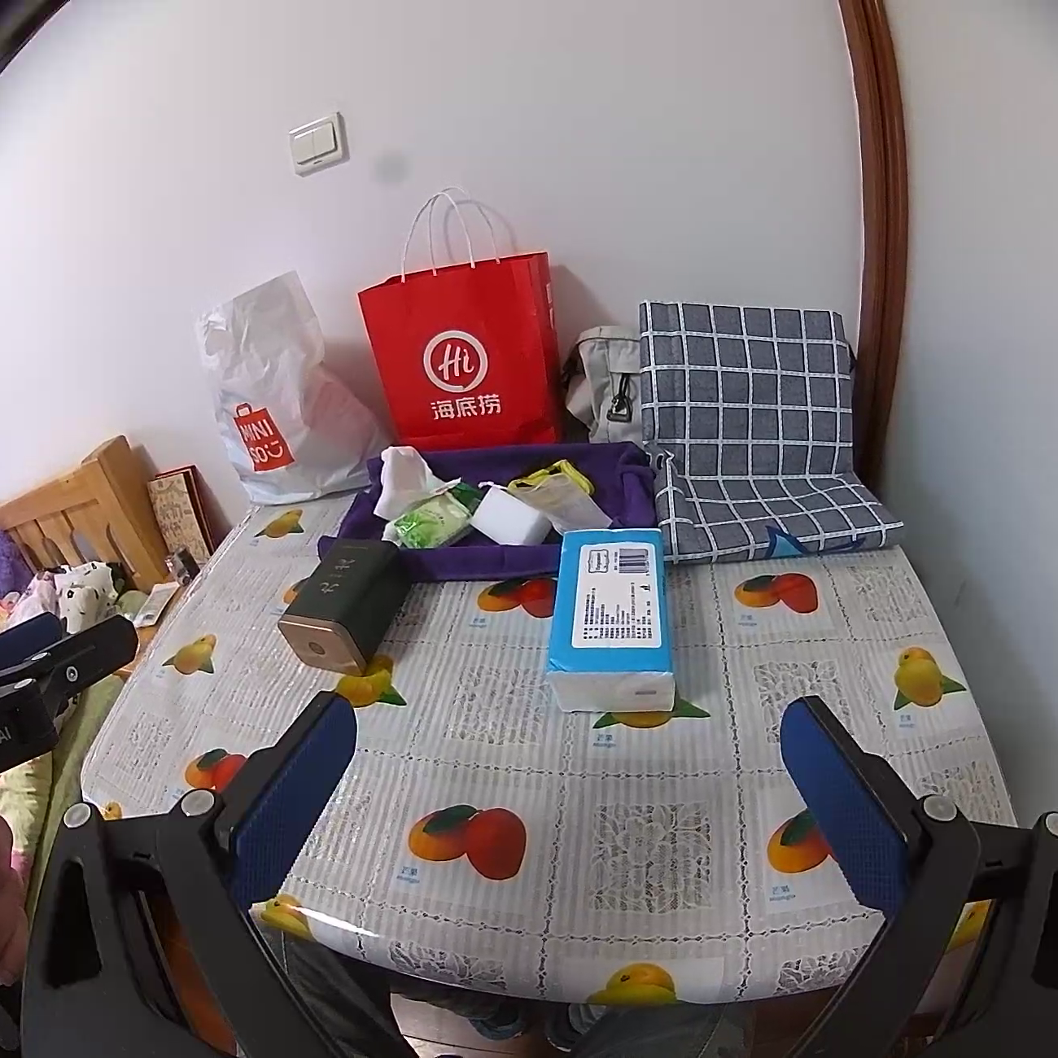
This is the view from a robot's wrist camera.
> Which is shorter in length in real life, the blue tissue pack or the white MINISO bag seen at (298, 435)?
blue tissue pack
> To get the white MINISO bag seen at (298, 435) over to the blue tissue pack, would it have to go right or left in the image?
right
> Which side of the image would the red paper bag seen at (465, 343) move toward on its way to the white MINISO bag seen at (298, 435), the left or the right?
left
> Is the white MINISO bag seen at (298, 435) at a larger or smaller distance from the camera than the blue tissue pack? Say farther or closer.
farther
